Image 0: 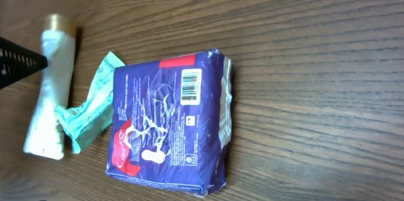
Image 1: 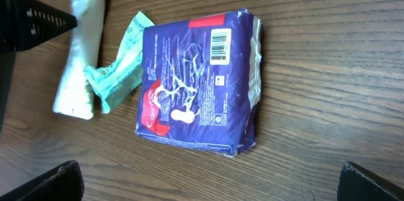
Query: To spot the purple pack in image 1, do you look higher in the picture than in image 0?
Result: yes
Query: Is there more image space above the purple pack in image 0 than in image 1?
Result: yes
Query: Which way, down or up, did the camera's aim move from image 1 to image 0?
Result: up
